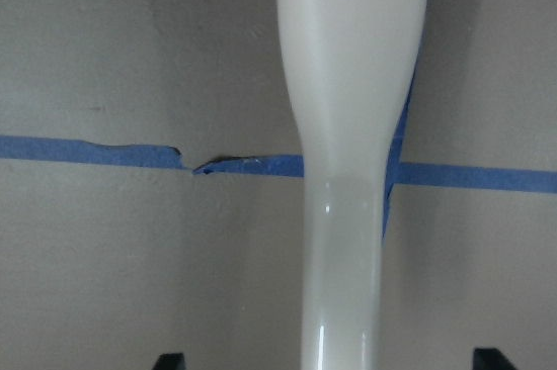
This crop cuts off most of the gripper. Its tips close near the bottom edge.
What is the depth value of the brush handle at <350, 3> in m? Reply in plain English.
The brush handle at <350, 3> is at a depth of 0.119 metres.
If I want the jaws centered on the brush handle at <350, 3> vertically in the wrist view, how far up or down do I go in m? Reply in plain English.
Relative to where the jaws point in the wrist view, the brush handle at <350, 3> is 0.109 metres up.
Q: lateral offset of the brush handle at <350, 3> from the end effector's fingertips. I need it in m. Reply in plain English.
Measured sideways from the fingers, the position of the brush handle at <350, 3> is 0.003 metres to the right.
